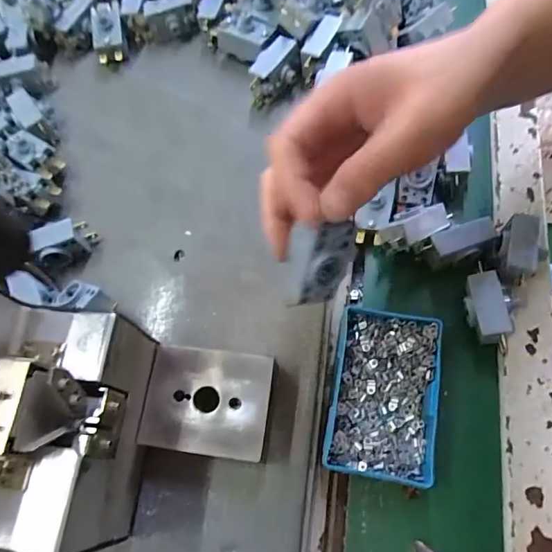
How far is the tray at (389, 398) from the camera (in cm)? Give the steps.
Endpoints: (381, 310), (381, 479)
Actual span ≈ 11.9 cm
Span in the image = 479 − 310 = 169 px
Focal length ≈ 420 px
Distance from the camera = focal length × actual span / span in the image = 420 × 11.9 / 169 = 29.6 cm
